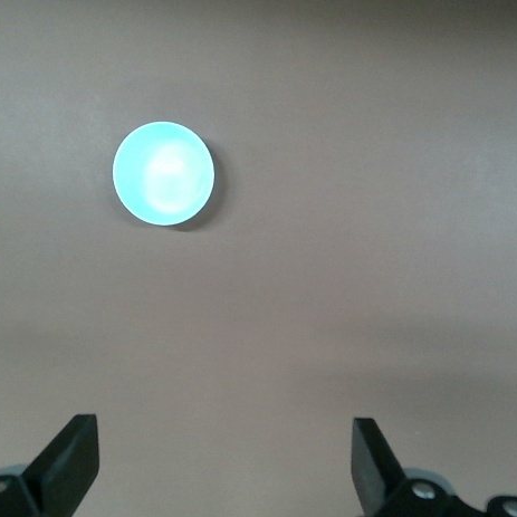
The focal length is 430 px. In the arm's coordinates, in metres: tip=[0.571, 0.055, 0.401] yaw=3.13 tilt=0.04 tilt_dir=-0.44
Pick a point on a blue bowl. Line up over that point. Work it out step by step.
Blue bowl: at (162, 174)
Spot straight below the gripper: (257, 284)
Gap right in the picture: about -0.117 m
Gap up in the picture: about 0.143 m
Picture right, in the arm's axes = (cos(yaw), sin(yaw)) = (cos(3.13), sin(3.13)) = (-1.000, 0.012)
Picture up, in the arm's axes = (-sin(yaw), cos(yaw)) = (-0.012, -1.000)
Move = gap right * picture right + gap up * picture up = -0.117 * (-1.000, 0.012) + 0.143 * (-0.012, -1.000) = (0.115, -0.144) m
Goal = tip + move = (0.571, 0.055) + (0.115, -0.144) = (0.686, -0.089) m
Distance to move = sqrt(0.115^2 + (-0.144)^2) = 0.184 m
Lined up before the move (within 0.02 m)? 0.184 >= 0.02, so no
